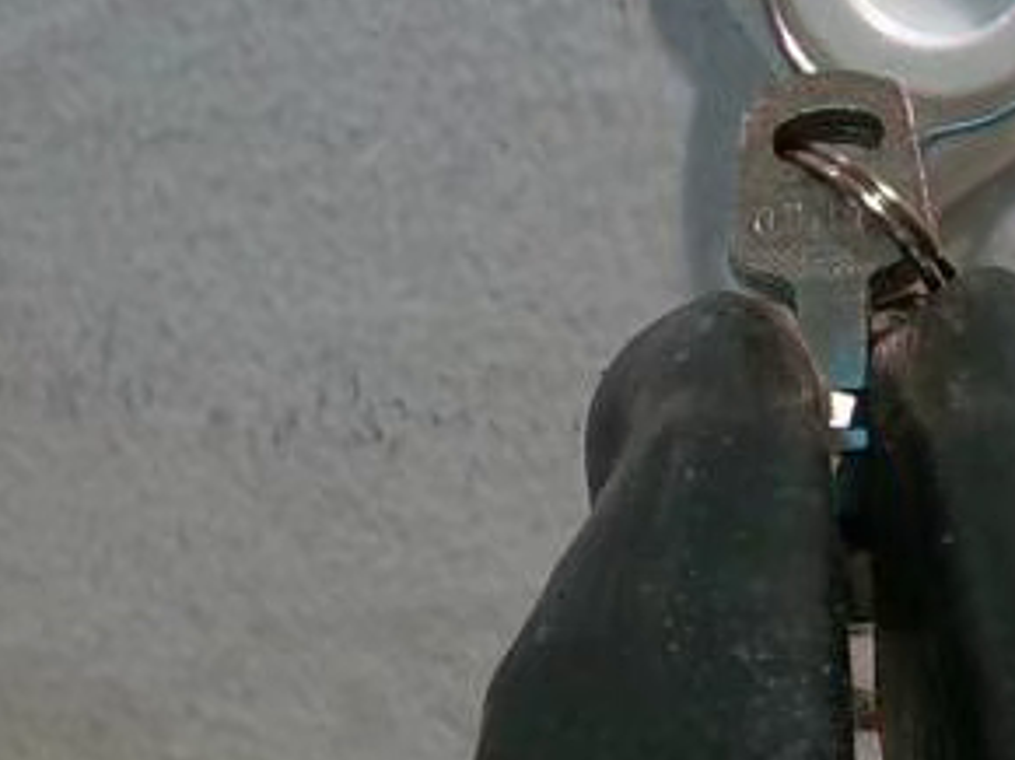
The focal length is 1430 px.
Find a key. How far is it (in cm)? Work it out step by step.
Location: (831, 204)
Opposite edges: (736, 272), (934, 224)
Size in the image = √((934 - 736)² + (272 - 224)²) = 204 px
True size ≈ 1.6 cm
Depth = focal length · true size / size in the image = 1430 · 1.6 / 204 = 11.2 cm
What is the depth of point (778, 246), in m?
0.12
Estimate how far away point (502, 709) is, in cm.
6.4
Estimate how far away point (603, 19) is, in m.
0.14
